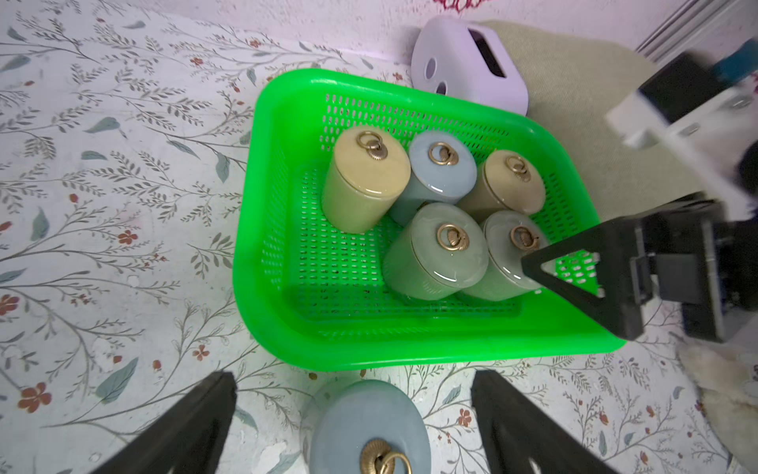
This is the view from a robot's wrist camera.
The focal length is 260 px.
If I want a cropped picture showing the yellow canister at 509,186 without the tea canister at 369,166, should I cut from the left or right side?

Left.

Would the horizontal pixel coordinate of the centre be larger than that of the yellow canister at 509,186?

No.

